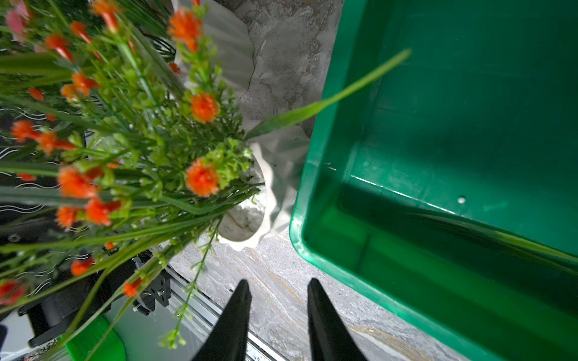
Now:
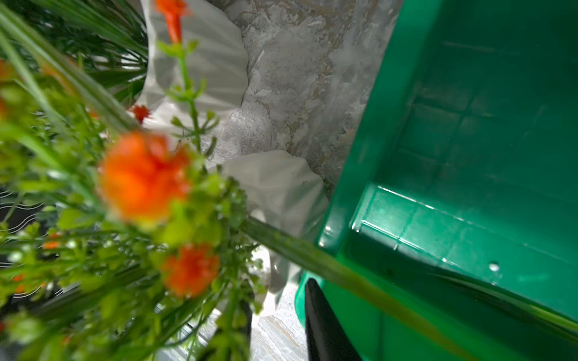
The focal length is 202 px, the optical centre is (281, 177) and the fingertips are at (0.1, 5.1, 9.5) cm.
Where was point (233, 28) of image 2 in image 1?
[241, 23]
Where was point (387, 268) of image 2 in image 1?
[372, 212]
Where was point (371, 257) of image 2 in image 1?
[360, 206]
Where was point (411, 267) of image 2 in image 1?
[392, 210]
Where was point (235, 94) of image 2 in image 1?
[243, 77]
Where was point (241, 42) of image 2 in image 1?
[247, 35]
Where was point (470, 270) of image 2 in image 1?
[442, 206]
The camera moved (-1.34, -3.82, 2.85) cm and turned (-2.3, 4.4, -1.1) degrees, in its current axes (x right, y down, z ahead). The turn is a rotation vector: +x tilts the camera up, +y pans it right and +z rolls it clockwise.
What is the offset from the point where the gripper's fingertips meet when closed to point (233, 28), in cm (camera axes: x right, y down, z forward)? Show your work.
Same point in image 1: (241, 23)
Lens distortion: small, but non-square pixels can throw off triangulation
Depth ≈ 15.5 cm
Right of the camera ≈ -3.6 cm
Down from the camera ≈ -10.7 cm
From the fingertips = (right, down, depth) - fingertips = (-3.6, -10.7, 15.5) - (0.1, 5.1, 9.5) = (-3.7, -15.8, 6.0) cm
Would the fingertips close on that exact spot? no
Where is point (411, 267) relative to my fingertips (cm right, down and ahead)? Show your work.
Same point in image 1: (392, 210)
Lens distortion: small
Without the rotation = (392, 210) rotated by (2.3, -4.4, 1.1) degrees = (371, 203)
Disparity in y = 203 - 267 = -64 px
Pixels from centre = 203 - 177 = 26 px
Depth = (focal length * move down - pixels from centre * move ahead) / disparity = (202 * (-3.82) - 26 * 2.85) / (-64) = (-771.64 - 74.1) / (-64) = -845.74 / (-64) = 13.2 cm
Right of the camera ≈ 8.6 cm
Down from the camera ≈ 5.5 cm
From the fingertips = (right, down, depth) - fingertips = (8.6, 5.5, 13.2) - (0.1, 5.1, 9.5) = (8.5, 0.4, 3.7) cm
Would the fingertips close on that exact spot? no
